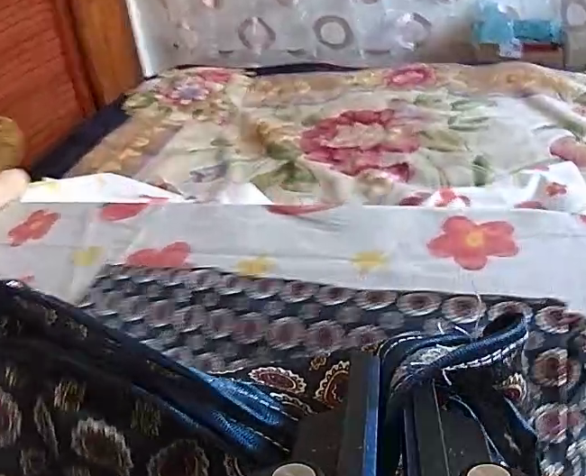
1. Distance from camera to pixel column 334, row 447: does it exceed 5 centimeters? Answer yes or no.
yes
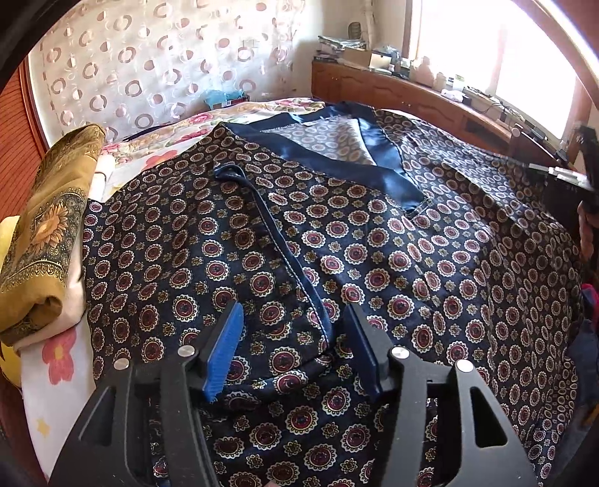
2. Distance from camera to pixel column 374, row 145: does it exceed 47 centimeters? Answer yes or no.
no
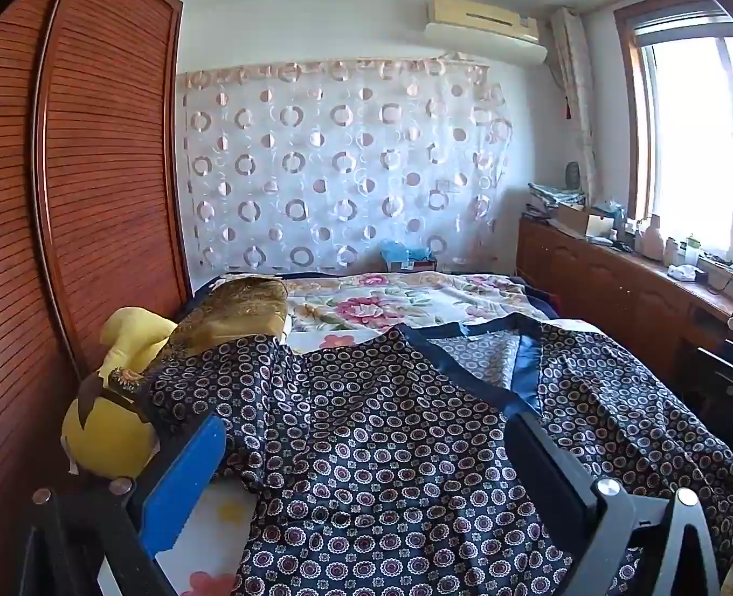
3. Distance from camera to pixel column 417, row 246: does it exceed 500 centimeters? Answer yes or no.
no
